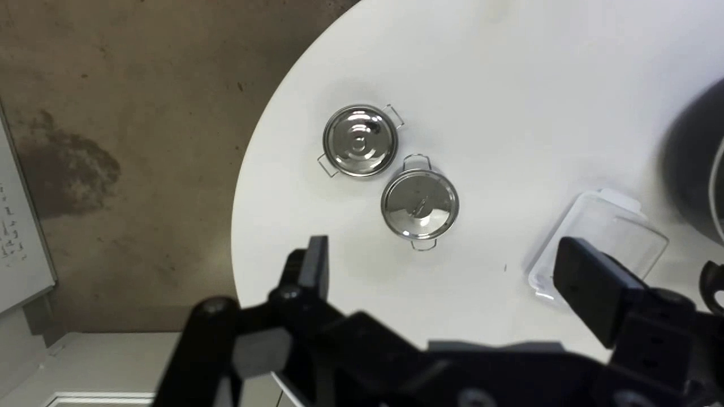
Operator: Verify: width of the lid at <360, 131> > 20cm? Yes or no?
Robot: no
